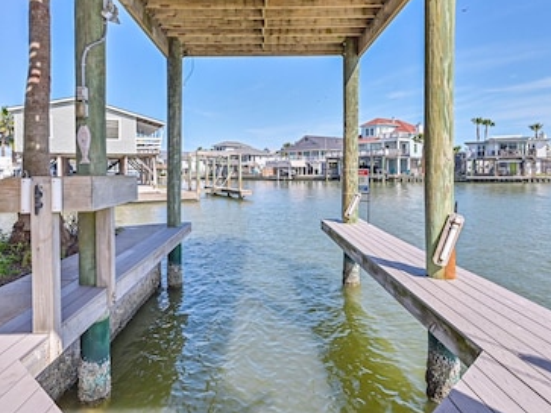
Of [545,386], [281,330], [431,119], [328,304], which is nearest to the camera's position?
[545,386]

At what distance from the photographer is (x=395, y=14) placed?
501 cm

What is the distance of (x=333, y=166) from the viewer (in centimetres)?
5394

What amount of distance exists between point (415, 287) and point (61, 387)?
3.21 m

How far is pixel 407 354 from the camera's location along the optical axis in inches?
187

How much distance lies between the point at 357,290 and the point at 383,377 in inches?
110

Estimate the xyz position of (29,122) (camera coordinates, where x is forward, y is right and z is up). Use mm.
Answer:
(4804, -3101, 1068)

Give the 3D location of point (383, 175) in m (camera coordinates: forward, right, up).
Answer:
(43.58, 11.74, 3.56)

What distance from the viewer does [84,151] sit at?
10.2ft

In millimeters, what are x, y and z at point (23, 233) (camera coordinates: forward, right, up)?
(5649, -3638, -367)

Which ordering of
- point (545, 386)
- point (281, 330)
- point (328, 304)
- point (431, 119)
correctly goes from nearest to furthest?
point (545, 386) → point (431, 119) → point (281, 330) → point (328, 304)

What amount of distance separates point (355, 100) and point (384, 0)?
2103 mm

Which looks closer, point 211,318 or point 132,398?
point 132,398

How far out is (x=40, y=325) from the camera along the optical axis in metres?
2.59

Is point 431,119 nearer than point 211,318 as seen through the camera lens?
Yes

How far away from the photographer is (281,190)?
3602cm

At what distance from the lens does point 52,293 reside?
2538mm

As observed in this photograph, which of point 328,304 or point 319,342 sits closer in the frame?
point 319,342

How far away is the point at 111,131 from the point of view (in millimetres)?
19658

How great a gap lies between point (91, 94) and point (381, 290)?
222 inches

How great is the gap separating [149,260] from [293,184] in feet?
136

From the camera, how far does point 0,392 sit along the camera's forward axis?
2.04 m

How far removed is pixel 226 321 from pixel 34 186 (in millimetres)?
3743
